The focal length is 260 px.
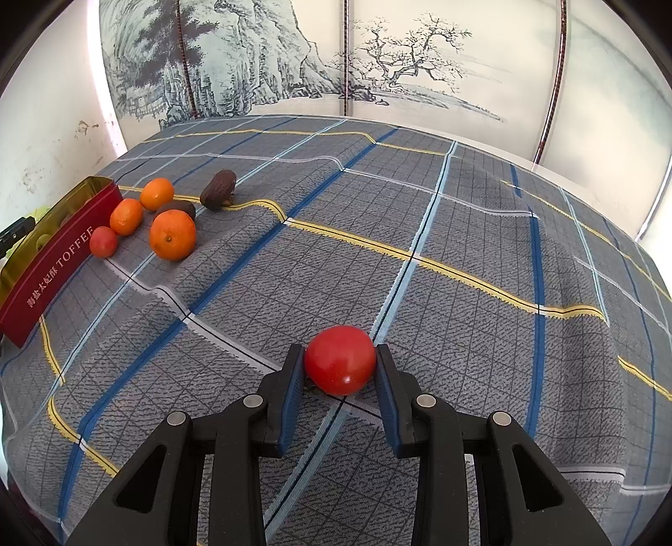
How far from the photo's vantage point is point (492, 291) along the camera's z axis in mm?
153

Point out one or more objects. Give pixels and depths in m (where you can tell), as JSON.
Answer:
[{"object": "wrinkled grey plaid cloth", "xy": [420, 252], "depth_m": 0.177}, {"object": "small red tomato", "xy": [103, 242]}]

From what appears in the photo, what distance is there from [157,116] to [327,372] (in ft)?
3.392

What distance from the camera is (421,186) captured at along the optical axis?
0.792 feet

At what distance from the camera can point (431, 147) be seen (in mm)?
324

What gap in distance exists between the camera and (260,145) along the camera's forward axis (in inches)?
12.94

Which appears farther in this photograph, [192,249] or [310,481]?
[192,249]

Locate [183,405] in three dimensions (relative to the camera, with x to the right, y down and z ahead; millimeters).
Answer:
(-79, 63, 106)

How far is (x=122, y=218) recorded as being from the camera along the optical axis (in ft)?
0.596

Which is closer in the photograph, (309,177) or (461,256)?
(461,256)

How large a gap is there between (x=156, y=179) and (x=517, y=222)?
36.4 cm

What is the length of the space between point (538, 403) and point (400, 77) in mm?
630

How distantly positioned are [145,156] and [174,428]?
57.3 cm

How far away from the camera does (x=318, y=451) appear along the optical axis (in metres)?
0.097

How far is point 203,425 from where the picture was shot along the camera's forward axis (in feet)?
0.215

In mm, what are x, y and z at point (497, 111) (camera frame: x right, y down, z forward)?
(358, -384, 396)

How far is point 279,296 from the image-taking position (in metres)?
0.153

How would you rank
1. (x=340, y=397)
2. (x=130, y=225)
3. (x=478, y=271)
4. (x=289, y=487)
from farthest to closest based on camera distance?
(x=130, y=225)
(x=478, y=271)
(x=340, y=397)
(x=289, y=487)
